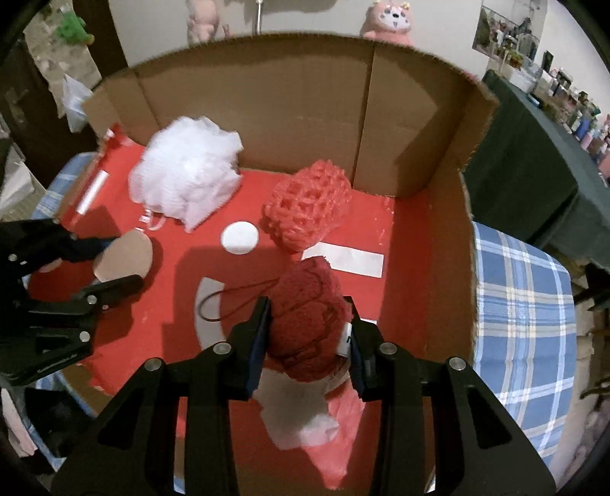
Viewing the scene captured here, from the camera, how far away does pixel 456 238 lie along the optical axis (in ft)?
0.394

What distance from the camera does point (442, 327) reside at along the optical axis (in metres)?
0.109

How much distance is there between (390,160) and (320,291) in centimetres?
13.3

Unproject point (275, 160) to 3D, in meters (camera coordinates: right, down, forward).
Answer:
(-0.027, -0.078, 0.214)

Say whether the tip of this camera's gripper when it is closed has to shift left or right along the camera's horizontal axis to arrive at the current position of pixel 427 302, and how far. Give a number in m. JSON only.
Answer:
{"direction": "right", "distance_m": 0.081}

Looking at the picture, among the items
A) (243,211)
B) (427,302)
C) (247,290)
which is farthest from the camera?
(243,211)

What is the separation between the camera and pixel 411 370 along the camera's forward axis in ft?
0.203

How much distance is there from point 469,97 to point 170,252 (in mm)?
262

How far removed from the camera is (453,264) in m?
0.116

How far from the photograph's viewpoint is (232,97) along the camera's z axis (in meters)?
0.159

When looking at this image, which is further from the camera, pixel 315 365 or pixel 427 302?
pixel 427 302

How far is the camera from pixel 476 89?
0.288ft

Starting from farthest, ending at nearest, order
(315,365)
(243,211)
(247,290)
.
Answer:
(243,211), (247,290), (315,365)

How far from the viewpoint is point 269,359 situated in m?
0.148

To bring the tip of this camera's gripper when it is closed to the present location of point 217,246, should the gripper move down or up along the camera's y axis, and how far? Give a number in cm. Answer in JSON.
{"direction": "up", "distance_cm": 3.4}

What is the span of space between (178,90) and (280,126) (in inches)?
4.03

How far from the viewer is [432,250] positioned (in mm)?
150

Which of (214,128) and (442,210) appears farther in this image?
(214,128)

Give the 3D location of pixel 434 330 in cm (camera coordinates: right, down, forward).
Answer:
(7.7, 5.2, 11.7)

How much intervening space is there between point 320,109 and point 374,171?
72 millimetres

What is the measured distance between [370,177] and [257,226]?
0.108 meters

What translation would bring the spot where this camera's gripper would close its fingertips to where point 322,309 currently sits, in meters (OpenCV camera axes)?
(0.006, -0.010, -0.039)

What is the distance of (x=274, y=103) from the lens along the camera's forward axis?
0.520ft

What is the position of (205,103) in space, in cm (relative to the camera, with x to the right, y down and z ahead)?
(-8.5, -12.2, 16.8)

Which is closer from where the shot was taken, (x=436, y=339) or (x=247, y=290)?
(x=436, y=339)

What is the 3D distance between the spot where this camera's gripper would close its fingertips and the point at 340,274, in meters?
0.059

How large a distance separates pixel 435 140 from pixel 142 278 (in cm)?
24.2
